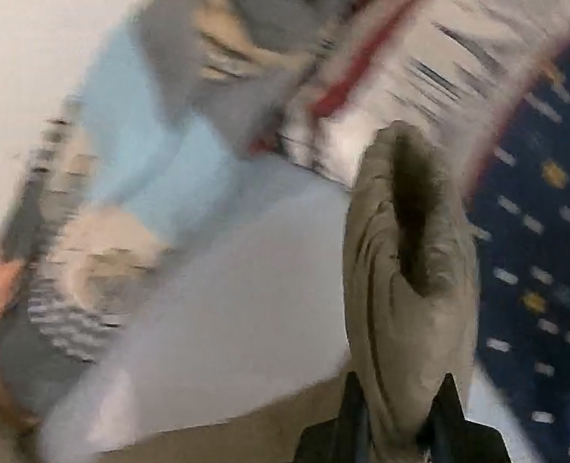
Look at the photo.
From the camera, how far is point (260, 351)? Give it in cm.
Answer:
The depth is 39.2 centimeters.
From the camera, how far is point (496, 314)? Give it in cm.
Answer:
The depth is 26.0 centimeters.
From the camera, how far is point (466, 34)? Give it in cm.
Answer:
The depth is 35.7 centimeters.
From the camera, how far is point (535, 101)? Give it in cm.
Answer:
The depth is 26.5 centimeters.
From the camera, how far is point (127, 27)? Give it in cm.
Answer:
The depth is 49.1 centimeters.
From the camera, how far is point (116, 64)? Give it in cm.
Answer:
The depth is 49.6 centimeters.
